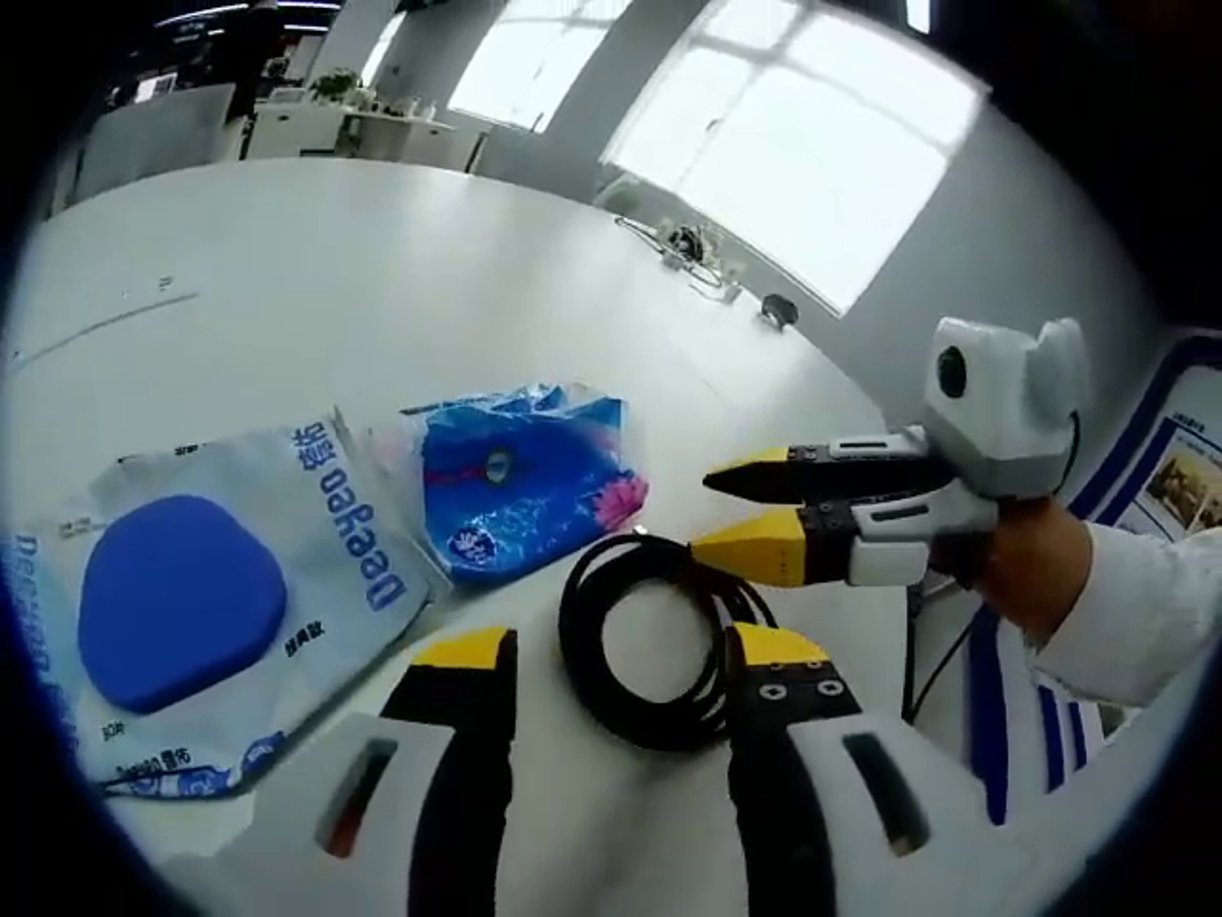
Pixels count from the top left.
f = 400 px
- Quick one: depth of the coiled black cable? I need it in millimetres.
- 145 mm
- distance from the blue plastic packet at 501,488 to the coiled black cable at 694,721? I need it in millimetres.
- 139 mm
